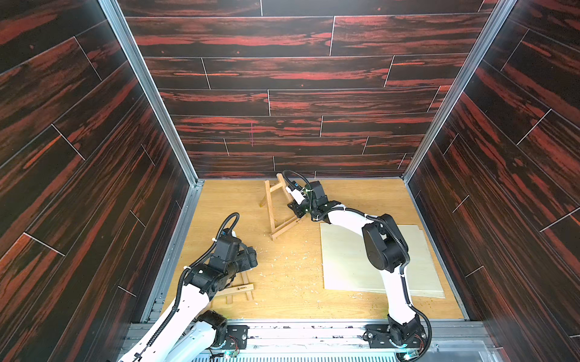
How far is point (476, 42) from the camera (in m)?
0.75
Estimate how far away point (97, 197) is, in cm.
64.4
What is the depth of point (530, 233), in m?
0.61
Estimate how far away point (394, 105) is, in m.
0.92
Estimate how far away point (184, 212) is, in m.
1.14
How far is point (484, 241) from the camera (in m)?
0.76
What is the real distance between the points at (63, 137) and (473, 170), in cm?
124.2
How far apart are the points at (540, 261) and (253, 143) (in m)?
1.05
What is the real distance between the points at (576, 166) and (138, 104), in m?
1.29
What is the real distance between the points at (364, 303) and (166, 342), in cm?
65.8
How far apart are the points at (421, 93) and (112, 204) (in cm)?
118.8
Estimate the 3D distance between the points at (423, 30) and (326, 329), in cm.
105.6
